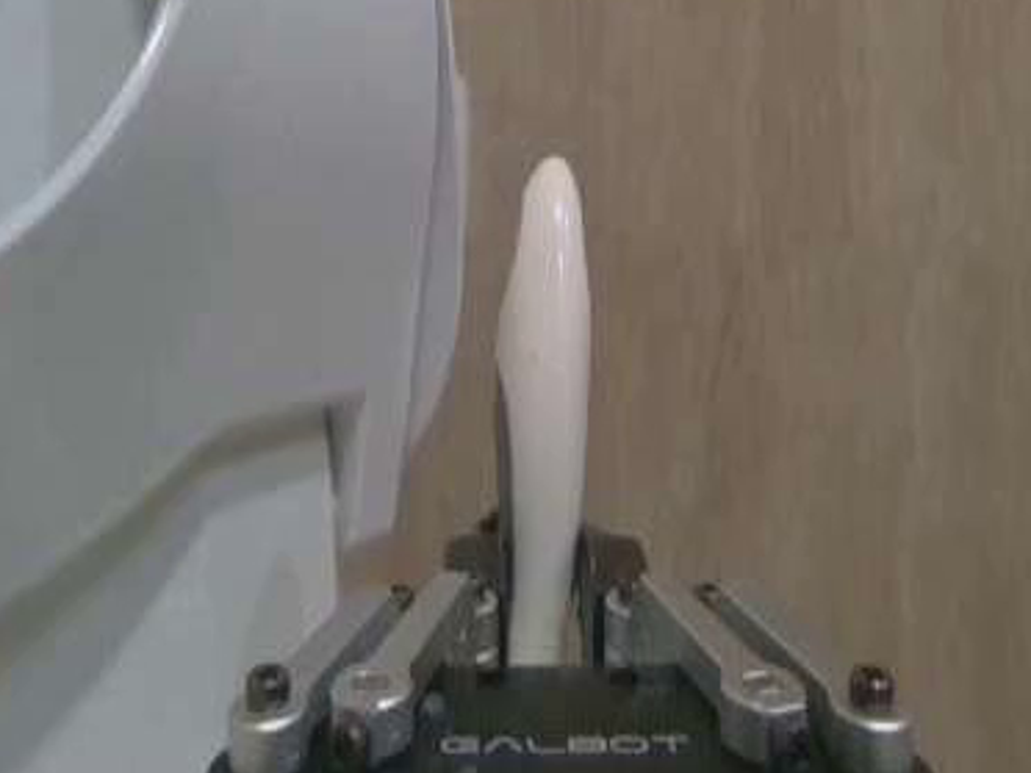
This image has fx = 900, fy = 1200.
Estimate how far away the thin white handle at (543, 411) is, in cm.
20.6
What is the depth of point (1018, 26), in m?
0.452
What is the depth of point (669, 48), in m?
0.567
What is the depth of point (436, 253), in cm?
31.0
